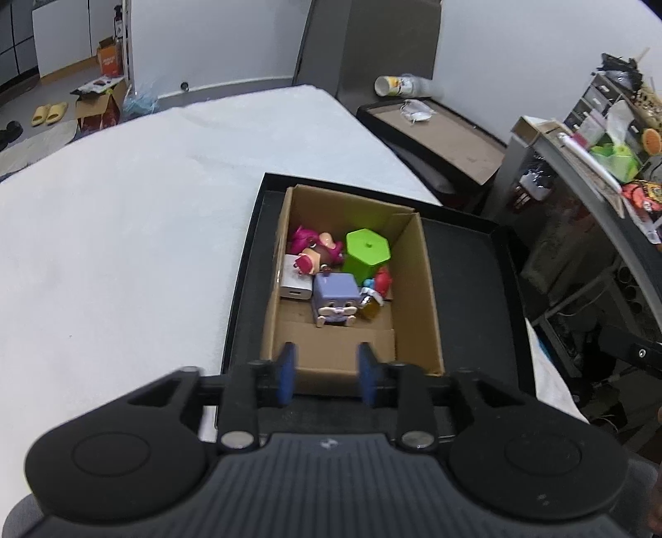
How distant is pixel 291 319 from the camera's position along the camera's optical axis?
1.138ft

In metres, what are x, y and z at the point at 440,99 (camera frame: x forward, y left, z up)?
(0.913, -0.400, 0.625)

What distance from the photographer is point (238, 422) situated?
65mm

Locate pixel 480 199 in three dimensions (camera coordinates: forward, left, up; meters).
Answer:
(0.630, -0.349, 0.175)

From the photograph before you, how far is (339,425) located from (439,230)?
1.135ft

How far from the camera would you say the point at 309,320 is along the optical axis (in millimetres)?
352

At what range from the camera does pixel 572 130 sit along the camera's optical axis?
479 millimetres

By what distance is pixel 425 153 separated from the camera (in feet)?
2.033

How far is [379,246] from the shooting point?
14.34 inches

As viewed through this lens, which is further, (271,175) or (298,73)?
(298,73)

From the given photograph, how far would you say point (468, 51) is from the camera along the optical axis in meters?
0.735

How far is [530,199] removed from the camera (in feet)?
1.903

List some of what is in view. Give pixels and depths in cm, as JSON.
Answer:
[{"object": "open brown cardboard box", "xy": [418, 289], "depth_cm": 31.7}, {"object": "pink doll", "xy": [315, 250], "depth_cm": 34.5}, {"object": "green hexagonal container", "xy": [366, 254], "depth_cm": 35.2}, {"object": "white-covered table", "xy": [124, 248], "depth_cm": 34.9}]

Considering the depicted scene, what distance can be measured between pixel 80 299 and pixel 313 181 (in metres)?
0.368

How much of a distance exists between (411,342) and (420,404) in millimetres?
252

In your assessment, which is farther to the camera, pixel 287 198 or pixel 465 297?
pixel 465 297

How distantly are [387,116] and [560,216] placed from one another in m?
0.535

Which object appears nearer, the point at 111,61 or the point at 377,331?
the point at 377,331
